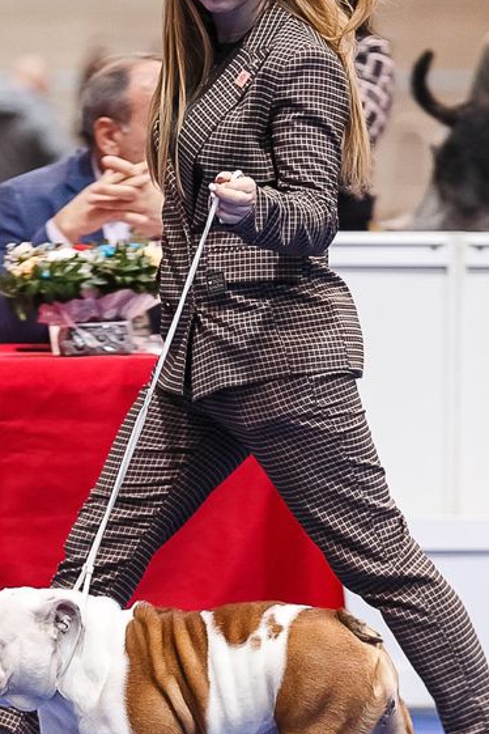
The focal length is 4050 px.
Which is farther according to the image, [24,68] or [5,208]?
[24,68]

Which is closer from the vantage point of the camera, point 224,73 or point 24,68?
point 224,73

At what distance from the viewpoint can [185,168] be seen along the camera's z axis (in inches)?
295

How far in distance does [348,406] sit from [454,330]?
3904 millimetres

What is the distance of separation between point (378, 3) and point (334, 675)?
53.7 inches

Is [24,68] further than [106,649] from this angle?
Yes

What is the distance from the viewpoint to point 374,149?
11520 mm

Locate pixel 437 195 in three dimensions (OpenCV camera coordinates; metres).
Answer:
(0.57, -0.51, 12.02)

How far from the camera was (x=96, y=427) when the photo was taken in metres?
8.71

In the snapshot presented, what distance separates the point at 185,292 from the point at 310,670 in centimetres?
72

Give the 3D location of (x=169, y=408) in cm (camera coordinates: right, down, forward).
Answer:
(-14, 8, 769)

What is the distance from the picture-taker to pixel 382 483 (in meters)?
7.64

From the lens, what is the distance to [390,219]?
11833 millimetres

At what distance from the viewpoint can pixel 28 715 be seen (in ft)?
25.6

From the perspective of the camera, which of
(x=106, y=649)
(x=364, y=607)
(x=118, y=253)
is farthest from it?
(x=364, y=607)

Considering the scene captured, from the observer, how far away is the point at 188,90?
766 cm

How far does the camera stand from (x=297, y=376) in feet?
24.2

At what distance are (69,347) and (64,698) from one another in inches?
75.0

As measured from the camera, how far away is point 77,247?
29.4 feet

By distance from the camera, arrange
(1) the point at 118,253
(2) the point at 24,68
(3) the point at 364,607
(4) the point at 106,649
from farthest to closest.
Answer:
(2) the point at 24,68
(3) the point at 364,607
(1) the point at 118,253
(4) the point at 106,649

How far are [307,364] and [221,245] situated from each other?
10.7 inches

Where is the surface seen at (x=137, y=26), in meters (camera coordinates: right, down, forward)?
(-0.52, -1.65, 19.60)

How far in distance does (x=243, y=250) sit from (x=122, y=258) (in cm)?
147
